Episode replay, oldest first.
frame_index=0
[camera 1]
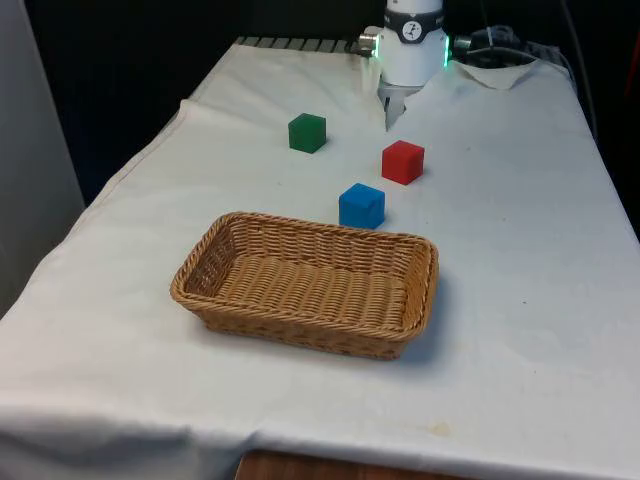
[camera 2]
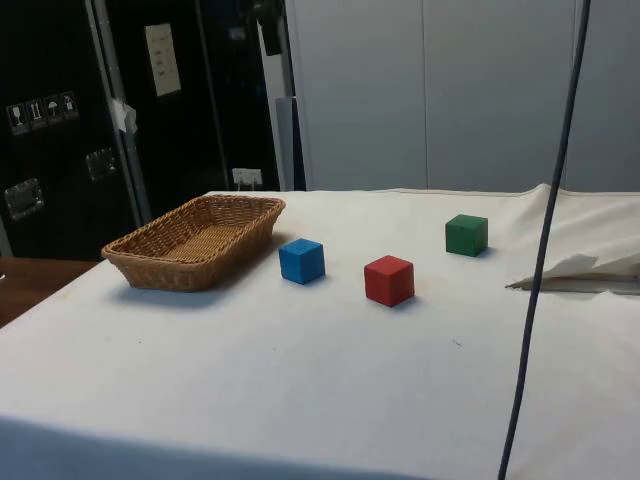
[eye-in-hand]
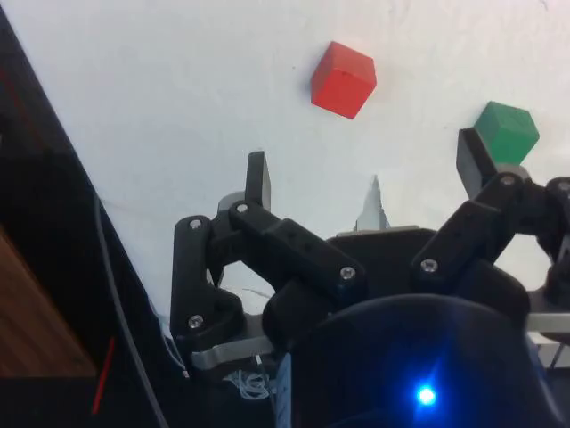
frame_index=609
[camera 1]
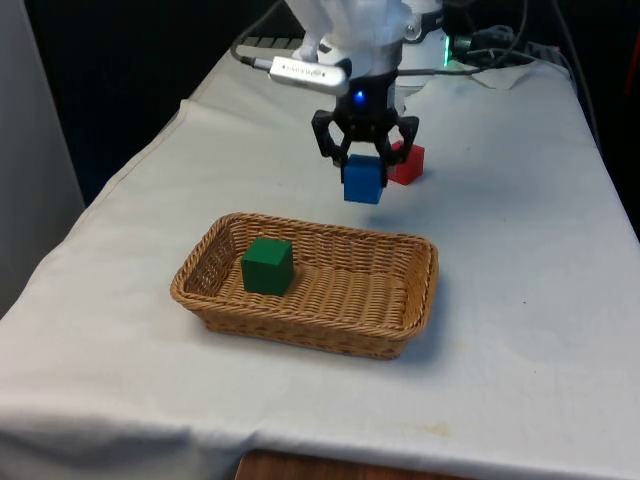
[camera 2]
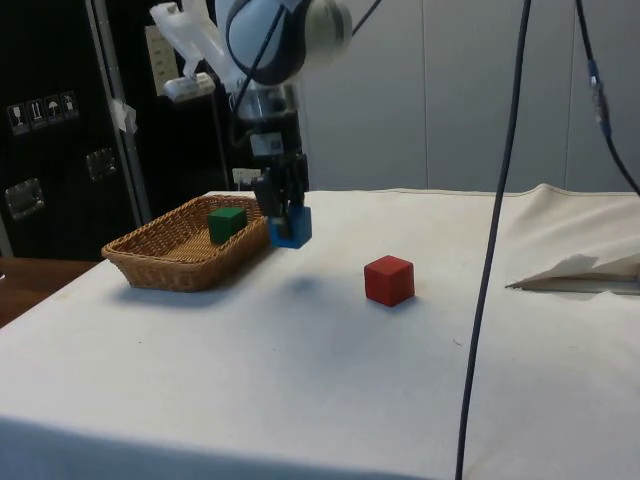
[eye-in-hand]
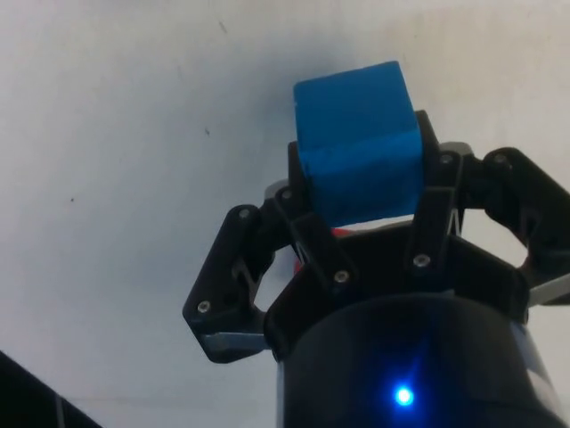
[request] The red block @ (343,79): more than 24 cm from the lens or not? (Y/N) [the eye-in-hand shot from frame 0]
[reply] Y
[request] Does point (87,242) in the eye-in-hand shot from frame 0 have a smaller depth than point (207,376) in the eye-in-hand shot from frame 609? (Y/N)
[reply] N
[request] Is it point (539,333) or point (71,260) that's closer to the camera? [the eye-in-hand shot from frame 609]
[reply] Point (71,260)
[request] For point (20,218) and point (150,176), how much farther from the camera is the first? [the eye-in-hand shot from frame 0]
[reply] ~72.8 cm
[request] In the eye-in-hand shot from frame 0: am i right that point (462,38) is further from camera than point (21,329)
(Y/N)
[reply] N
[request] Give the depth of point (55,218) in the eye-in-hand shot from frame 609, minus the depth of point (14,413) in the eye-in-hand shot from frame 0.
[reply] -74.6 cm
